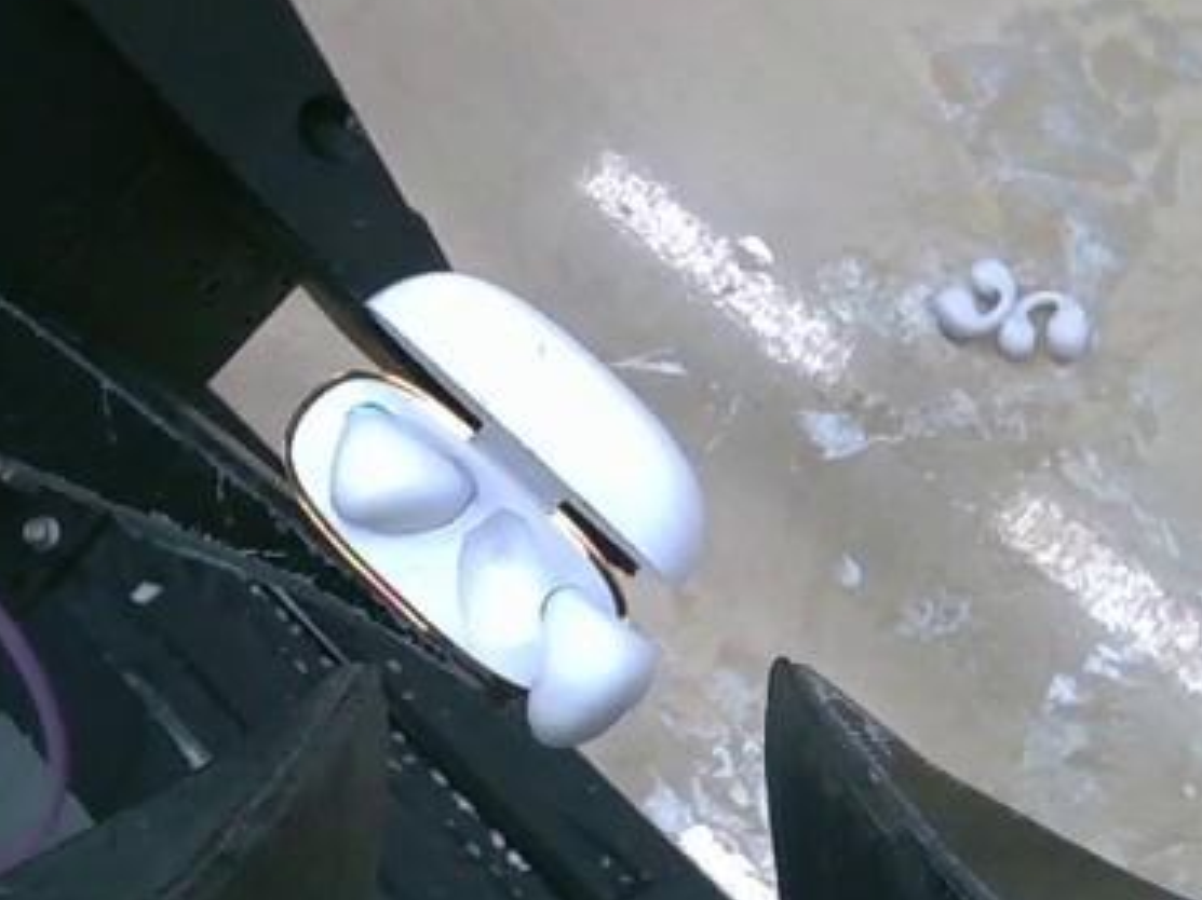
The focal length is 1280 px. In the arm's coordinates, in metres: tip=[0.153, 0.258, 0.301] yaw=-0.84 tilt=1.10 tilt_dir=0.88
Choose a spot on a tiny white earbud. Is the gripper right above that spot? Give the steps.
Tiny white earbud: pixel (396, 483)
Spot straight below the gripper: (575, 692)
Error right in the picture ≈ -0.022 m
Error up in the picture ≈ 0.026 m
Picture right, in the arm's axes = (cos(yaw), sin(yaw)) = (cos(-0.84), sin(-0.84)) = (0.667, -0.745)
Picture up, in the arm's axes = (-sin(yaw), cos(yaw)) = (0.745, 0.667)
Move = error right × picture right + error up × picture up = -0.022 × (0.667, -0.745) + 0.026 × (0.745, 0.667) = (0.005, 0.034) m
Goal = tip + move = (0.153, 0.258) + (0.005, 0.034) = (0.158, 0.292) m
Length of the move = √(0.005² + 0.034²) = 0.034 m
Lined up (within 0.02 m)? 0.034 ≥ 0.02, so no
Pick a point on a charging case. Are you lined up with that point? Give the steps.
Charging case: pixel (497, 500)
Spot straight below the gripper: (575, 692)
Error right in the picture ≈ -0.013 m
Error up in the picture ≈ 0.026 m
Picture right, in the arm's axes = (cos(yaw), sin(yaw)) = (cos(-0.84), sin(-0.84)) = (0.667, -0.745)
Picture up, in the arm's axes = (-sin(yaw), cos(yaw)) = (0.745, 0.667)
Move = error right × picture right + error up × picture up = -0.013 × (0.667, -0.745) + 0.026 × (0.745, 0.667) = (0.011, 0.027) m
Goal = tip + move = (0.153, 0.258) + (0.011, 0.027) = (0.164, 0.285) m
Length of the move = √(0.011² + 0.027²) = 0.029 m
Lined up (within 0.02 m)? 0.029 ≥ 0.02, so no
